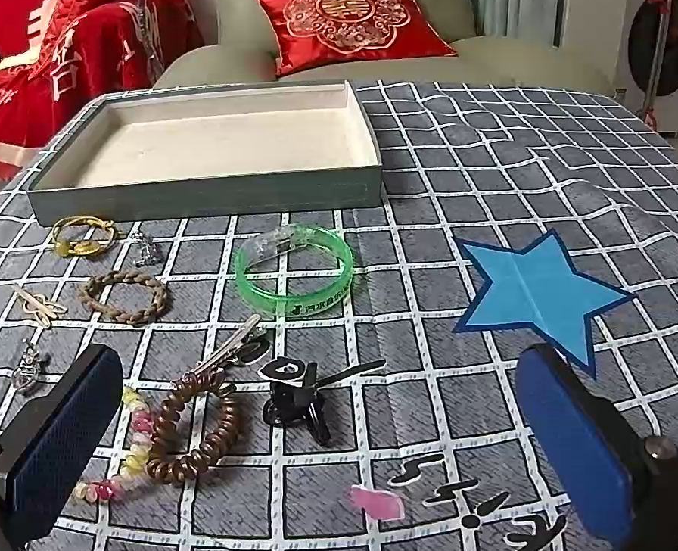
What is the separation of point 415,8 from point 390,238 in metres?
1.00

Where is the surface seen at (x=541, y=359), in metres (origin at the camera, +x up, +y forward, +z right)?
(-0.020, 0.098, 0.046)

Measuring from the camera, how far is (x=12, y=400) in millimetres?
215

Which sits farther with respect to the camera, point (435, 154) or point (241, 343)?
point (435, 154)

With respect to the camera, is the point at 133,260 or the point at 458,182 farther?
the point at 458,182

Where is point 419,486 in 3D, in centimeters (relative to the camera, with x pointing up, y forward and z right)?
(-9.6, 19.4, 3.7)

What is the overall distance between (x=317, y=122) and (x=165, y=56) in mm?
1039

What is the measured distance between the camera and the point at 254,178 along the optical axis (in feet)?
1.09

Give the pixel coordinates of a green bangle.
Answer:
(296, 270)

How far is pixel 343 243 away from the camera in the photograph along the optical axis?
1.007ft

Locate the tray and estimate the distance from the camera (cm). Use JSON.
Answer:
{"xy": [208, 196], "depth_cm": 33.8}

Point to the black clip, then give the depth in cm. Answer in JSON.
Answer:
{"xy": [302, 393], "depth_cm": 23.2}

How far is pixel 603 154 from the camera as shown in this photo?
43.9 cm

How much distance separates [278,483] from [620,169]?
43.7 centimetres

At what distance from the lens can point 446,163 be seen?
416mm

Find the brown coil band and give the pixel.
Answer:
(197, 430)

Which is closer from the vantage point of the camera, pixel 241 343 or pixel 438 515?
pixel 438 515

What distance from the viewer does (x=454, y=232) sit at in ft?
1.10

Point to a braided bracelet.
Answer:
[124,297]

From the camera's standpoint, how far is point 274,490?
19.3cm

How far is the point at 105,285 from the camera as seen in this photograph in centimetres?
29.0

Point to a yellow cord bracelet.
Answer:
[85,235]

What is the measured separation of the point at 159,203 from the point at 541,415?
1.033 feet
